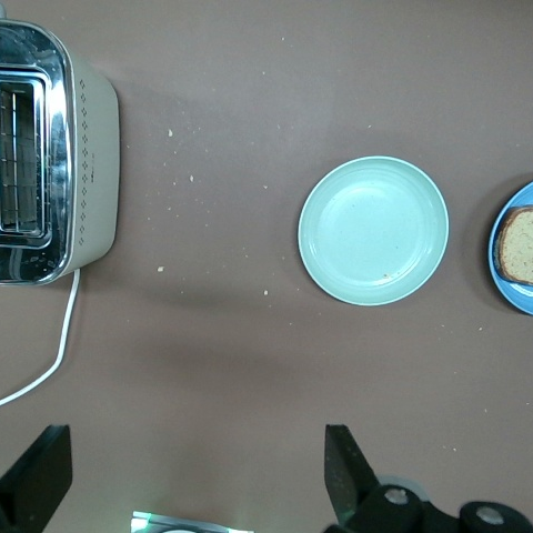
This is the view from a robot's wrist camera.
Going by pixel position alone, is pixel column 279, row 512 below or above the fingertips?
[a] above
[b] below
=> b
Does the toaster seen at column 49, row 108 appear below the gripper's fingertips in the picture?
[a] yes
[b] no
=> b
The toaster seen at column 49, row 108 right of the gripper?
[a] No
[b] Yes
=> a
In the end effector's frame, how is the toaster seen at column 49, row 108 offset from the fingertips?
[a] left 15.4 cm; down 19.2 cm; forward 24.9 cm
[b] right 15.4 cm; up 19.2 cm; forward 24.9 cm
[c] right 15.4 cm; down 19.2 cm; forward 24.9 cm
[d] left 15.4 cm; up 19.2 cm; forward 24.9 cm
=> d
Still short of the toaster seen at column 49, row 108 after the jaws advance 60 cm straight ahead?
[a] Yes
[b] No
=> b
